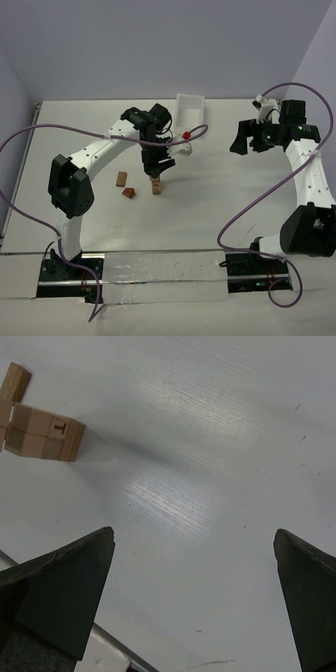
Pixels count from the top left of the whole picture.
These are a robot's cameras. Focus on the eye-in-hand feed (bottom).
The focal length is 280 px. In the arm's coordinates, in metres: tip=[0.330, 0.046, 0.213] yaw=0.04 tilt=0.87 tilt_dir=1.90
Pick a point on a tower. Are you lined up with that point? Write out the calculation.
Tower: pixel (40, 437)
Where the gripper would land if lowered straight down: (253, 506)
Offset right in the picture ≈ -0.257 m
Offset up in the picture ≈ 0.083 m
Picture right, in the arm's axes = (cos(yaw), sin(yaw)) = (cos(0.04), sin(0.04)) = (0.999, 0.040)
Picture up, in the arm's axes = (-sin(yaw), cos(yaw)) = (-0.040, 0.999)
Move = offset right × picture right + offset up × picture up = -0.257 × (0.999, 0.040) + 0.083 × (-0.040, 0.999) = (-0.260, 0.073) m
Goal = tip + move = (0.330, 0.046) + (-0.260, 0.073) = (0.070, 0.119) m
Distance to move = √((-0.260)² + 0.073²) = 0.270 m
Lined up (within 0.02 m)? 0.270 ≥ 0.02, so no
